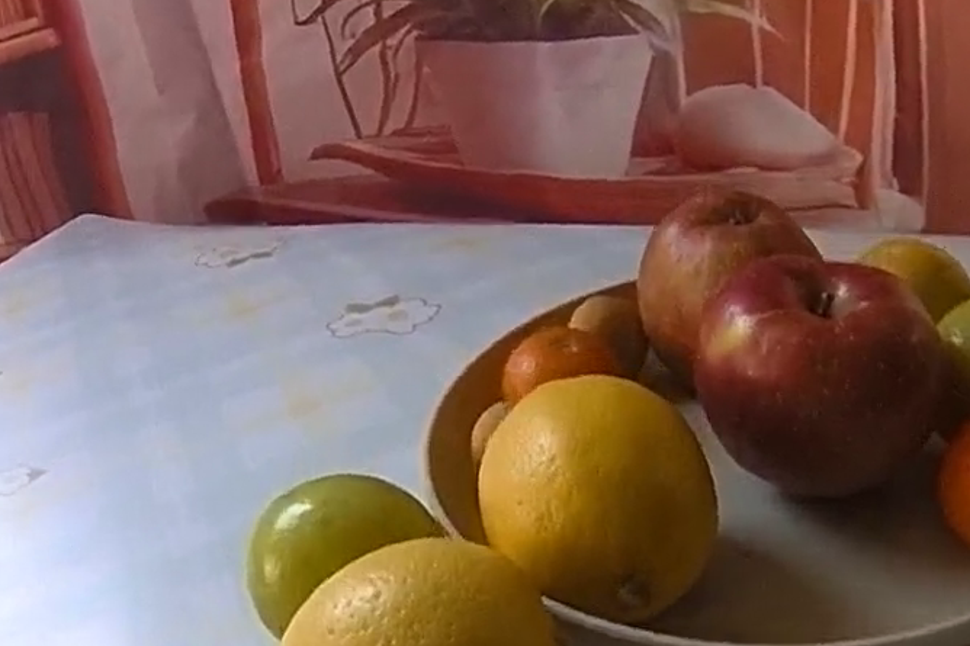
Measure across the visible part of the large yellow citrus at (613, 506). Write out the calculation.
Real span ≈ 6.3 cm
Opposite edges: (505, 404), (695, 583)
Span in pixels = √((695 − 505)² + (583 − 404)²) = 261 px
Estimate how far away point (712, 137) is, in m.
0.565
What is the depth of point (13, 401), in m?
0.439
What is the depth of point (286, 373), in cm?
41.6
